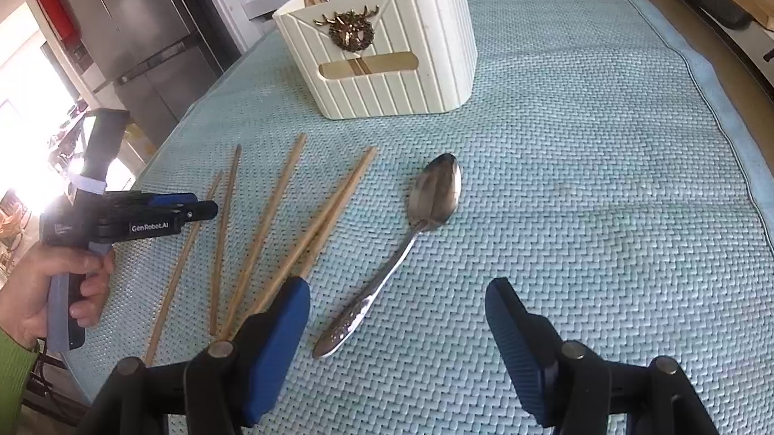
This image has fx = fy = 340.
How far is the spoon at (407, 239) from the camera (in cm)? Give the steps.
Actual span ≈ 13.2 cm
Opposite edges: (350, 335), (456, 160)
Apparent span = √((456 − 350)² + (335 − 160)²) = 205 px
Depth = focal length × actual span ÷ apparent span = 340 × 13.2 ÷ 205 = 21.9 cm
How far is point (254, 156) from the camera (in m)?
0.353
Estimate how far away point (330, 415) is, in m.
0.161
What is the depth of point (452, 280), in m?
0.200
